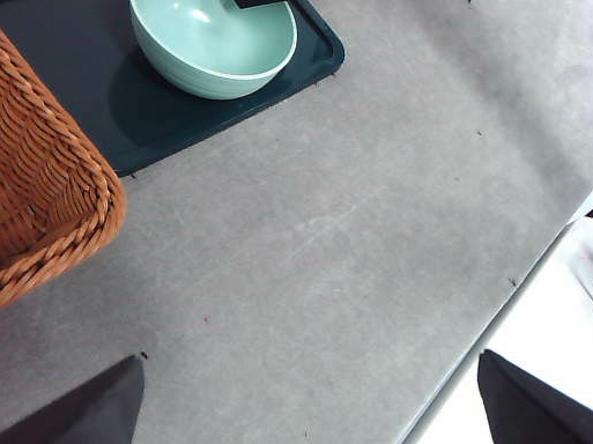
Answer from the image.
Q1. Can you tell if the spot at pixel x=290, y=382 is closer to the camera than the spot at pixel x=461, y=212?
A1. yes

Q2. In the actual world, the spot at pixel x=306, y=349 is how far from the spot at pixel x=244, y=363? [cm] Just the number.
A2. 4.6

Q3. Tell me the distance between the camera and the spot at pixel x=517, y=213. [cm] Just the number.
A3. 50.1

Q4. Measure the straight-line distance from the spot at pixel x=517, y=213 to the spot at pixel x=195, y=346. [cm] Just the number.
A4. 33.6

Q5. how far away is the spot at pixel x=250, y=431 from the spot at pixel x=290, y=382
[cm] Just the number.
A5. 4.1

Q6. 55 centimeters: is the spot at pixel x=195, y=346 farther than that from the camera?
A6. no

